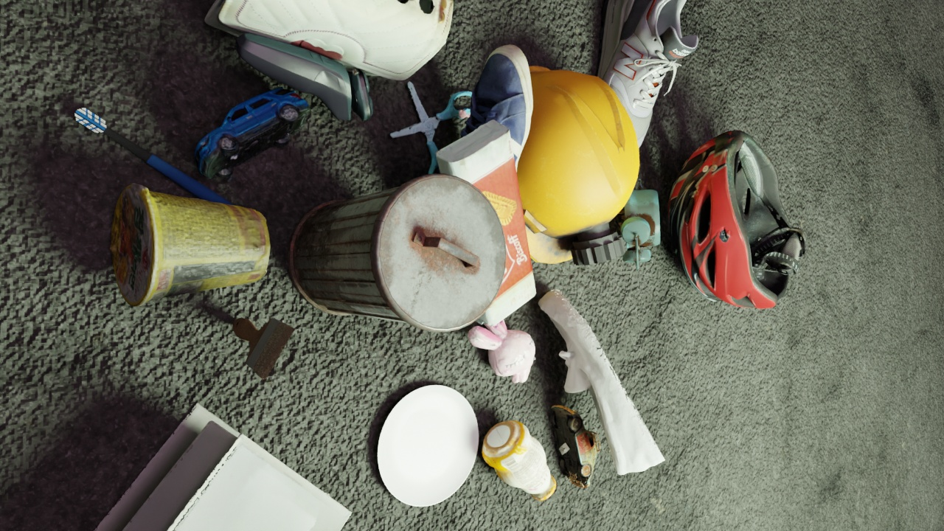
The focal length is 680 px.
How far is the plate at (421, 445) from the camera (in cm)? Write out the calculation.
Edges: (428, 384), (428, 506)
Physical size: about 13.8 cm
Size in the image = 506 - 384 = 122 px
Distance from the camera = focal length * physical size / size in the image = 680 * 13.8 / 122 = 76.9 cm
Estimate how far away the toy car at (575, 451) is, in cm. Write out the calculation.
Edges: (565, 406), (585, 488)
Physical size: about 11.0 cm
Size in the image = sqrt((585 - 565)^2 + (488 - 406)^2) = 84 px
Distance from the camera = focal length * physical size / size in the image = 680 * 11.0 / 84 = 89.0 cm
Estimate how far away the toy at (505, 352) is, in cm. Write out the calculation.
Edges: (468, 332), (533, 364)
Physical size: about 8.7 cm
Size in the image = sqrt((533 - 468)^2 + (364 - 332)^2) = 72 px
Distance from the camera = focal length * physical size / size in the image = 680 * 8.7 / 72 = 82.2 cm
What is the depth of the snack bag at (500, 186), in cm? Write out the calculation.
Edges: (467, 133), (514, 312)
Physical size: about 19.5 cm
Size in the image = sqrt((514 - 467)^2 + (312 - 133)^2) = 185 px
Distance from the camera = focal length * physical size / size in the image = 680 * 19.5 / 185 = 71.7 cm
